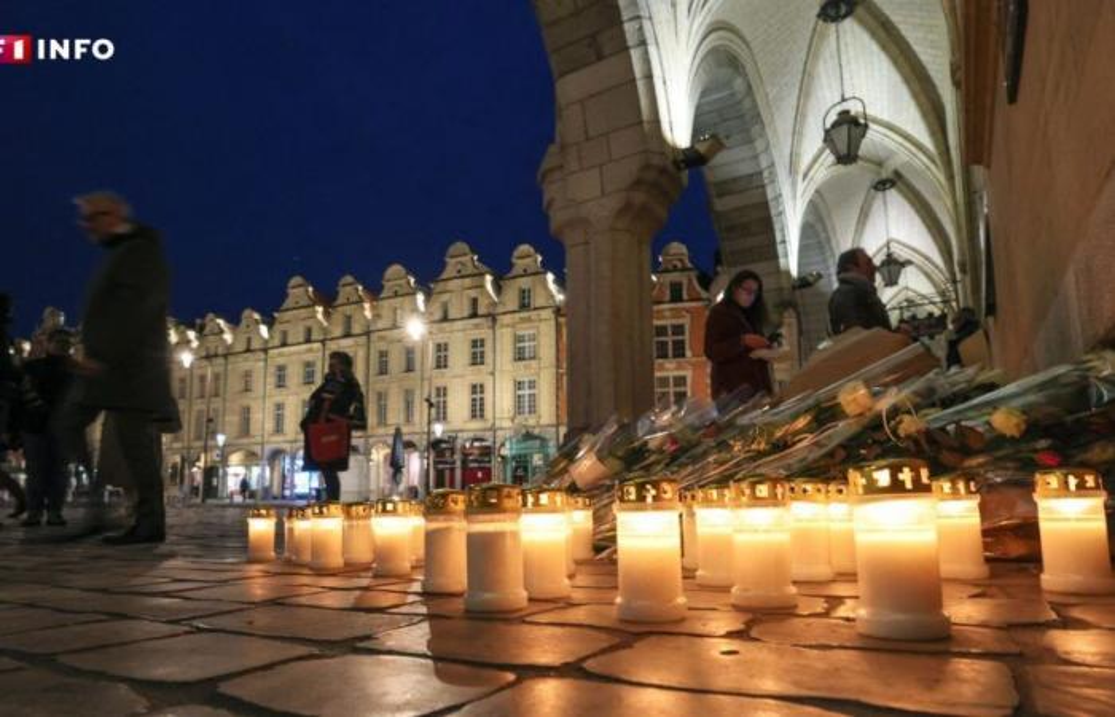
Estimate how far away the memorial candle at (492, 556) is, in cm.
213.9
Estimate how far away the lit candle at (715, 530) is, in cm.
258.6
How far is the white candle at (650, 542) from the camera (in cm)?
193.8
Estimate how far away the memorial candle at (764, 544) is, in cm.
209.8
